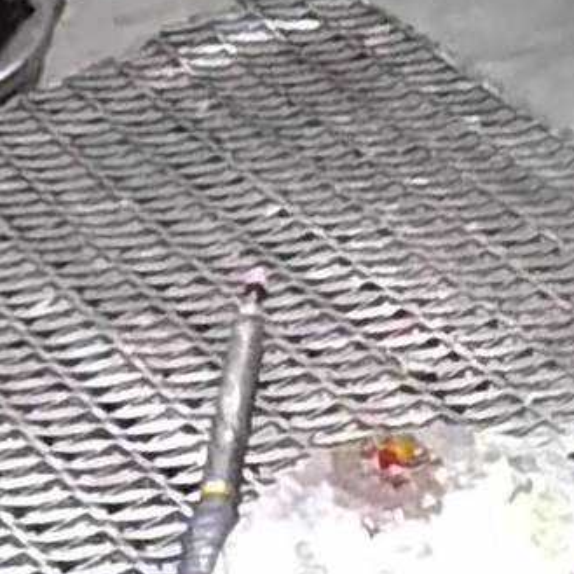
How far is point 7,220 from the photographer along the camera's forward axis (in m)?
0.674

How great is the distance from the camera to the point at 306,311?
0.611 meters

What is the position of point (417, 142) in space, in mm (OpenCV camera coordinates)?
(71, -78, 697)

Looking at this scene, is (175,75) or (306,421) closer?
(306,421)

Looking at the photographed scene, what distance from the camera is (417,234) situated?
25.39 inches

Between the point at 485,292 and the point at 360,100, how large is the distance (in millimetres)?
162

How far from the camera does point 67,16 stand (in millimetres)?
1177

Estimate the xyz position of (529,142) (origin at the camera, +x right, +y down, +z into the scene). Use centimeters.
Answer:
(13.1, -7.8, 69.3)

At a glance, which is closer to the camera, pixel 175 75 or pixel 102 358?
pixel 102 358

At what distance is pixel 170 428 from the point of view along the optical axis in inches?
22.33

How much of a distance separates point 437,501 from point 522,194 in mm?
235

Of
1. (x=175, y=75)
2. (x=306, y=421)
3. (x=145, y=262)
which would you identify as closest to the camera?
(x=306, y=421)

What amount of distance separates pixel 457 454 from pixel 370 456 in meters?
0.034

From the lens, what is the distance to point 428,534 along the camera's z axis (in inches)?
18.29

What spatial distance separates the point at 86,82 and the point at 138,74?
0.097ft

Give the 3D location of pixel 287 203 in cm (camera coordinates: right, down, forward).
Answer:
(0.0, -4.3, 66.8)

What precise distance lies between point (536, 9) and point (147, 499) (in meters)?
0.725

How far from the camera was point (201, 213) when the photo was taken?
26.28 inches

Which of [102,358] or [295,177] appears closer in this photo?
[102,358]

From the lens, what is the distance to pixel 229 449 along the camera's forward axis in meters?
0.538

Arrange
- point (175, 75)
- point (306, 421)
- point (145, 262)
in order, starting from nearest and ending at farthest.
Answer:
point (306, 421) → point (145, 262) → point (175, 75)

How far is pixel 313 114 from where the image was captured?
0.720 m

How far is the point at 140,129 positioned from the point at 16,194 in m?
0.080
